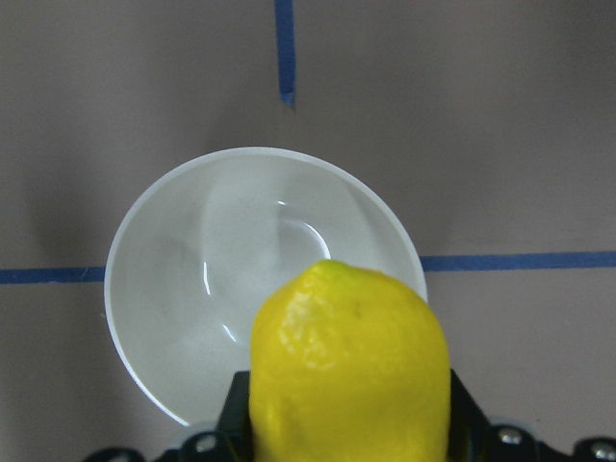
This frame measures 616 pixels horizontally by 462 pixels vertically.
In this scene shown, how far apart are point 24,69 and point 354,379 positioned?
25.9 cm

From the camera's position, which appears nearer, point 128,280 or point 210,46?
point 128,280

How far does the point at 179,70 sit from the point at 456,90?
15.5 cm

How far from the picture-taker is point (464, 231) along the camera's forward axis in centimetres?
26.5

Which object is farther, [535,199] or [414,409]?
[535,199]

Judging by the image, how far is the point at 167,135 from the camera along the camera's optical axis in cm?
26.3

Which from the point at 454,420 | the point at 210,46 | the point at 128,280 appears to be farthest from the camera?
the point at 210,46

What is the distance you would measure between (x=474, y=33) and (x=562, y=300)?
165 millimetres

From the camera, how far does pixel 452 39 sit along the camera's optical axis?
240 mm

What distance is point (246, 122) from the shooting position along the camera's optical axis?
258 mm

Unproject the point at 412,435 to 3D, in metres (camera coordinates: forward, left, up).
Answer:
(0.134, -0.031, -0.061)

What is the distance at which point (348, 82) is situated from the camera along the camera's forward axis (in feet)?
0.817

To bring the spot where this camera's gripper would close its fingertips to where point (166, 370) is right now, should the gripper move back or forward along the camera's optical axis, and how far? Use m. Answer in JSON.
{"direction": "forward", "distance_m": 0.078}

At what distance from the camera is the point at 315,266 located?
149 millimetres

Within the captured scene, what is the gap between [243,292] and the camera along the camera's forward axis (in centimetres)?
28.1

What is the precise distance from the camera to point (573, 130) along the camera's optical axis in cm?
24.8

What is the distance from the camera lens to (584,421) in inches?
11.41

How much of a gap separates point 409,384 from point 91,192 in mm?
226

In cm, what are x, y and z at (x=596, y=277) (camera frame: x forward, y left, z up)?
(26.7, -17.1, -2.8)

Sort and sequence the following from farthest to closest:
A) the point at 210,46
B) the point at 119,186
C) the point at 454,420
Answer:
the point at 119,186 → the point at 210,46 → the point at 454,420

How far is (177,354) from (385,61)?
198 mm

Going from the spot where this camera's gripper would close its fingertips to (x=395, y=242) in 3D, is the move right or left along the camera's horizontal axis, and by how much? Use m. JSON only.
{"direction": "right", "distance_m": 0.028}

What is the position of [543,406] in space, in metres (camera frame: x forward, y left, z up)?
(0.289, -0.151, -0.114)

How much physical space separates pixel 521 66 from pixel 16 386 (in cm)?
38.3

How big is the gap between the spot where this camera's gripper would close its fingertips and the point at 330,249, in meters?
0.117

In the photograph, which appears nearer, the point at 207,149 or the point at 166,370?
the point at 166,370

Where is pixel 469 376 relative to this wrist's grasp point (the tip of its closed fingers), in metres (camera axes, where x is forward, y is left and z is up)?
(0.127, -0.090, -0.036)
